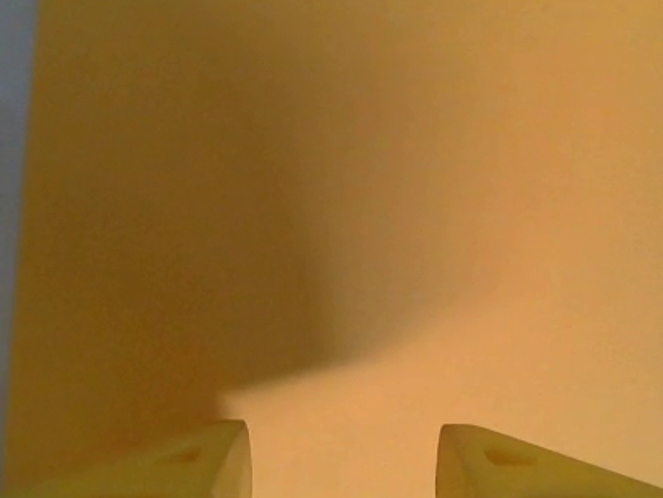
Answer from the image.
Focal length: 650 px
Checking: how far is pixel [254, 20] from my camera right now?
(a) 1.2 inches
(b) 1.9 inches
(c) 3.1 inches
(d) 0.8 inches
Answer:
c
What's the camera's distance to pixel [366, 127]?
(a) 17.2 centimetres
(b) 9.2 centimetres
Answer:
b
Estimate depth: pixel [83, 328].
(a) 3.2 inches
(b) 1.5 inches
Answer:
a
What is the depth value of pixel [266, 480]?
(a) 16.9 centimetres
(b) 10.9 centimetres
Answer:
b
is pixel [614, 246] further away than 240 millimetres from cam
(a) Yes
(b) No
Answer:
b
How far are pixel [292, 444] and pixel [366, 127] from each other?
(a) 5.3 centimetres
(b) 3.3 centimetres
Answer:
a
